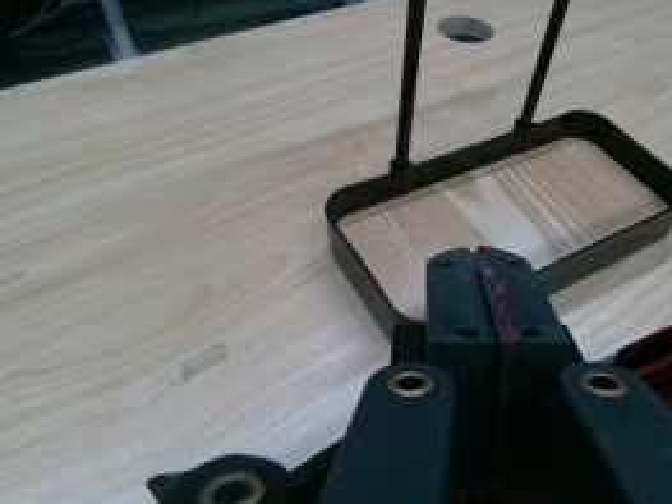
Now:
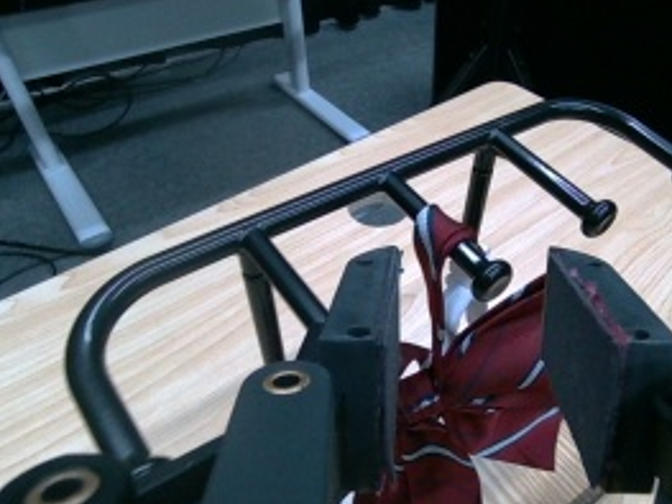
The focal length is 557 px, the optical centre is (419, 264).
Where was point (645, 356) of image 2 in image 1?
on the gripper
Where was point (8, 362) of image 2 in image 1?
[147, 97]
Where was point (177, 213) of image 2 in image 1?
hidden
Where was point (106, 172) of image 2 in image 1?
hidden
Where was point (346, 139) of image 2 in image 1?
hidden
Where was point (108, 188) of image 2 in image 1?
hidden
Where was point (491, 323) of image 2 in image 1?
moved
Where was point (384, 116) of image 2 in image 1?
hidden
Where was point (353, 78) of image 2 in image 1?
hidden
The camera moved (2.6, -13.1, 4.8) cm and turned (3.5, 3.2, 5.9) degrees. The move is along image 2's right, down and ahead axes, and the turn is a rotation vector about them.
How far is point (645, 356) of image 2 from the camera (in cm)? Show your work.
Same point in image 1: it moves with the camera, so can't triangulate
Depth ≈ 7.3 cm
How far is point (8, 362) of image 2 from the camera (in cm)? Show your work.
Same point in image 1: (147, 97)
Lens distortion: small
With the camera's turn undone = (147, 97) rotated by (-3.5, -3.2, -5.9) degrees = (97, 160)
Shift in y = 160 - 362 = -202 px
Pixels from centre = 160 - 264 = -104 px
Depth = (focal length * move down - pixels from centre * move ahead) / shift = (557 * (-13.1) - (-104) * 4.8) / (-202) = (-7296.7 - (-499.2)) / (-202) = -6797.5 / (-202) = 33.7 cm
